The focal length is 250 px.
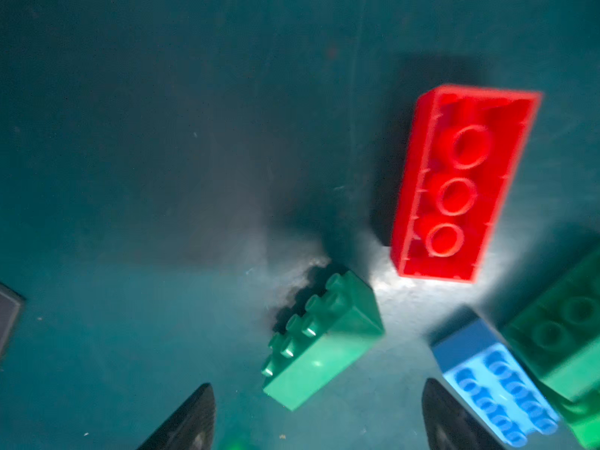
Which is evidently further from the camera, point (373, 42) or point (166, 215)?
point (166, 215)

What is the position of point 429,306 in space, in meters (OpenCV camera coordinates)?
(0.071, 0.042, 0.131)

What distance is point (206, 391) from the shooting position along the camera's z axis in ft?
0.282

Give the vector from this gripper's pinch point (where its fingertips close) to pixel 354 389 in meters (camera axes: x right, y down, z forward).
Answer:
(0.030, 0.041, 0.064)

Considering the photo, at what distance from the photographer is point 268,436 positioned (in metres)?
0.177

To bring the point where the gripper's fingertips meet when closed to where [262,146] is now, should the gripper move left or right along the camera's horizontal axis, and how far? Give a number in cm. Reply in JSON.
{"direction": "left", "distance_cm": 2.1}

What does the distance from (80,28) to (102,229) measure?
0.081 m

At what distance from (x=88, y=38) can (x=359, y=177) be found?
12.0 centimetres

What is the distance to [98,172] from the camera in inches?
5.05

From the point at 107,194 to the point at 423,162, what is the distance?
0.145 meters

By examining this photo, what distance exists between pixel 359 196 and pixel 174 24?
9.6 centimetres

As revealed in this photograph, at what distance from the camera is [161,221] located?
13.2 cm

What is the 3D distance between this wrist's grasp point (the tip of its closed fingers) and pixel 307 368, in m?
0.022

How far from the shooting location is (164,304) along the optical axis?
14.9 centimetres

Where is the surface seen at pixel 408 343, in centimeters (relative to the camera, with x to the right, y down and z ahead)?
(6.4, 6.5, 13.9)

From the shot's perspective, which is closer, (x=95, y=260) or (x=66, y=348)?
(x=95, y=260)

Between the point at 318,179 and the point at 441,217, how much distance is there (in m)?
0.054

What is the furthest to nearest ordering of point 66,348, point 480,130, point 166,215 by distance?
point 66,348, point 166,215, point 480,130

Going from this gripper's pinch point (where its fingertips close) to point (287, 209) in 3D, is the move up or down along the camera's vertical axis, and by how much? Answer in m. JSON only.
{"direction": "up", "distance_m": 0.064}

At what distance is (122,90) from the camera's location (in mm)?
116

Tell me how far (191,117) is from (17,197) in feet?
0.333

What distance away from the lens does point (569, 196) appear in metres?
0.105

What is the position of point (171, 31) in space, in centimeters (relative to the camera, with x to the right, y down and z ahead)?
(-4.9, -6.9, 10.7)

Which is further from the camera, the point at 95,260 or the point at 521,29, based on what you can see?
the point at 95,260

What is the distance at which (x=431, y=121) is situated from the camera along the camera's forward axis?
8.5 centimetres

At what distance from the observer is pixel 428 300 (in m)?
0.130

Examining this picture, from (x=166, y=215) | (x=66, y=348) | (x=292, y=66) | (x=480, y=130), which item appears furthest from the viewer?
(x=66, y=348)
